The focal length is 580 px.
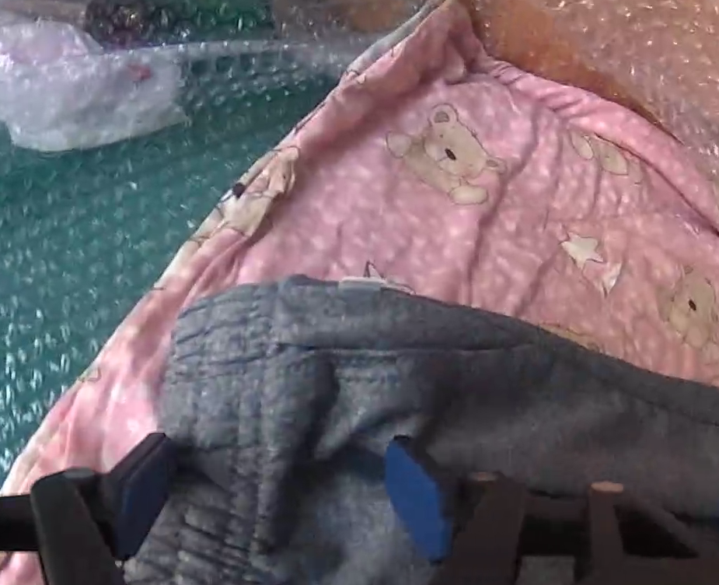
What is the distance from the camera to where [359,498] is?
16.2 cm

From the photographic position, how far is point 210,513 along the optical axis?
0.466ft

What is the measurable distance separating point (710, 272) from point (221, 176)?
0.29 meters

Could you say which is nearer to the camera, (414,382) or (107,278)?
(414,382)

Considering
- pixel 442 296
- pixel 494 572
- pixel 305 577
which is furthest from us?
pixel 442 296

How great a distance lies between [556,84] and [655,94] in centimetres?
11.6

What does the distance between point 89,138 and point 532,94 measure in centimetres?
26.2

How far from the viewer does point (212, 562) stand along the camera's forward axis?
136mm

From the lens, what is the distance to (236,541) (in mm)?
141

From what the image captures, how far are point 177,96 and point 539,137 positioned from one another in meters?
0.20

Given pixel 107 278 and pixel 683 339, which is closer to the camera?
pixel 107 278

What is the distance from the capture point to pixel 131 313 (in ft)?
0.62

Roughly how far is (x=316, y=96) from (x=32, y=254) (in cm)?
15.8

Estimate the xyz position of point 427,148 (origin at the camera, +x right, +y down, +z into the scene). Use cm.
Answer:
(3.6, -7.4, 29.1)

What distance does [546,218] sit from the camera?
297mm

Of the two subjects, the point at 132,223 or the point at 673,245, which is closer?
the point at 132,223

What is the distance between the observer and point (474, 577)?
0.227 ft

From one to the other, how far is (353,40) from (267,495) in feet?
0.75

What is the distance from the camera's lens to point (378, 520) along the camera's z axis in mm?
159

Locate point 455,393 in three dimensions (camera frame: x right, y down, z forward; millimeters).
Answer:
(31, 32, 182)

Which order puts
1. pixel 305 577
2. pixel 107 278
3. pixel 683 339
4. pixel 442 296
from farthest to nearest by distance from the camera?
pixel 683 339 > pixel 442 296 > pixel 107 278 > pixel 305 577

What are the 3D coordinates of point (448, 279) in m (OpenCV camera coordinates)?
(0.038, -0.006, 0.244)

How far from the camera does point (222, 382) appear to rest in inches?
6.10
